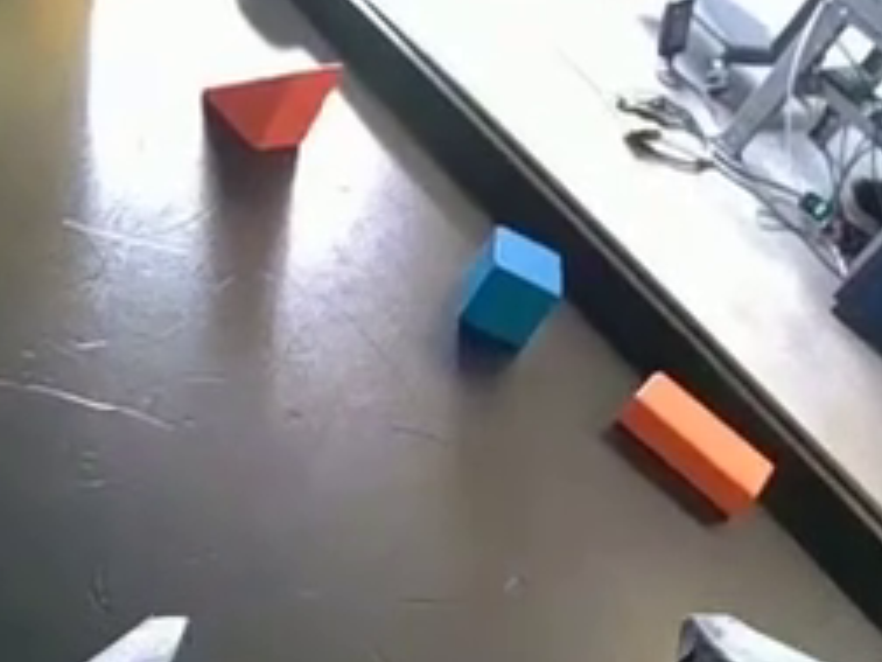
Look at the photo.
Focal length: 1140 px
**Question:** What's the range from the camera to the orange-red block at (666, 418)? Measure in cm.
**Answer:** 44.4

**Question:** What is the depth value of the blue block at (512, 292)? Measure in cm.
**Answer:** 44.2

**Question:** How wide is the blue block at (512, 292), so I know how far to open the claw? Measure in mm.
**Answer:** 34

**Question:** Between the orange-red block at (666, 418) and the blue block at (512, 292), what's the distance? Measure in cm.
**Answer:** 7.8

